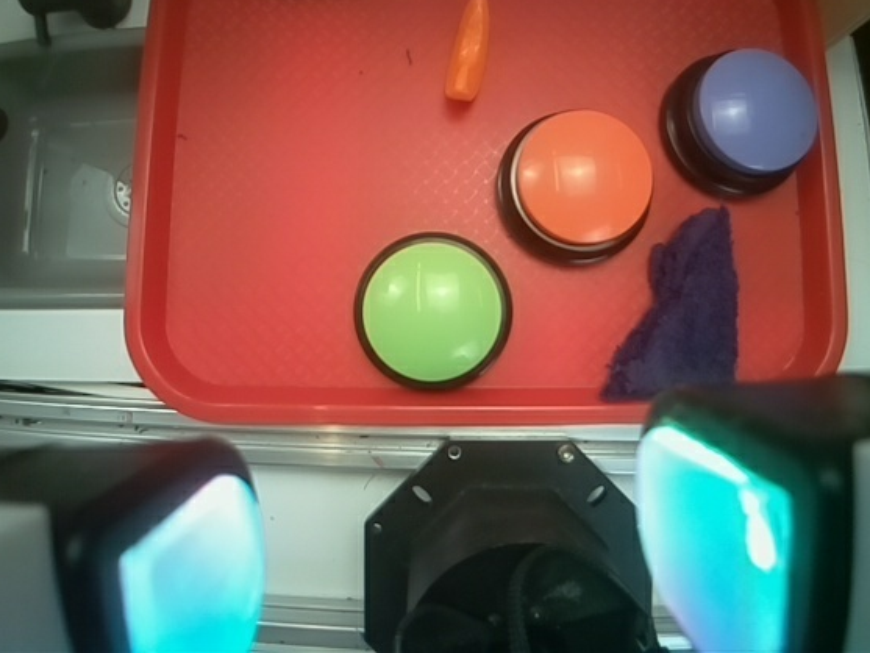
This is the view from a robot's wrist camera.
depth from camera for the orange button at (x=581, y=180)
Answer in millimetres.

264 mm

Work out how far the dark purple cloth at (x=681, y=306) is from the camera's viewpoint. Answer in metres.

0.274 m

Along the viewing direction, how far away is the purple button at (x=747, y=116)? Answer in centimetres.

27.0 cm

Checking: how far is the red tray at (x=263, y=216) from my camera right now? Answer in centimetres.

29.4 cm

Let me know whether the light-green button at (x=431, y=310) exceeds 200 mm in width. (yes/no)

No

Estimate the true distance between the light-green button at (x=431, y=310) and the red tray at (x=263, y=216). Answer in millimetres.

118 mm

